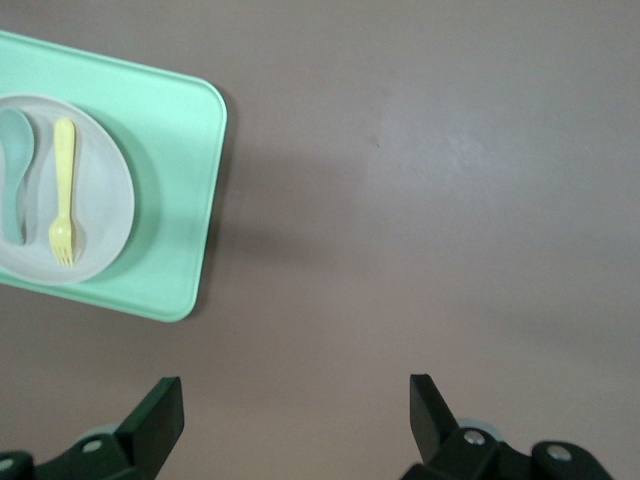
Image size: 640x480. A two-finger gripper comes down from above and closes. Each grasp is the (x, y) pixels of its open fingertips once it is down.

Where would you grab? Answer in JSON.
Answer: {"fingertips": [[53, 190], [84, 197]]}

